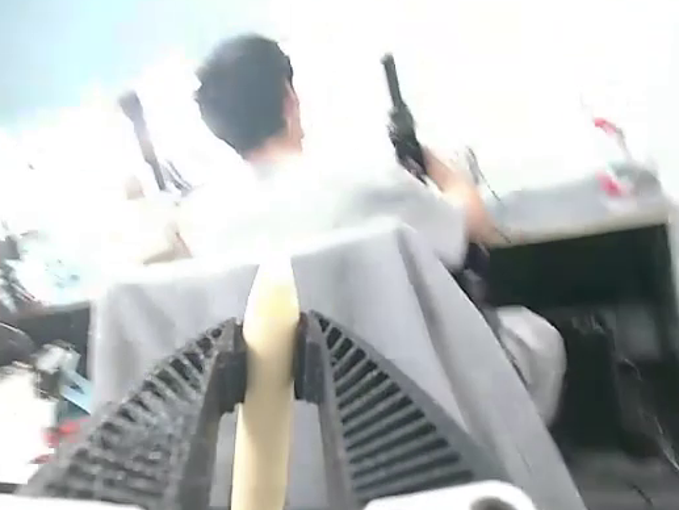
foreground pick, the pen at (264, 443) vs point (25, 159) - the pen at (264, 443)
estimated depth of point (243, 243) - 0.83 m
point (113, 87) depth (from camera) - 2.39 m
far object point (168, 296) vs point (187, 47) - point (187, 47)
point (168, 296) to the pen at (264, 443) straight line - 0.58 m
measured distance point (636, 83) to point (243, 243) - 1.24 m
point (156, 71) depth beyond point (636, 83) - 0.73 m
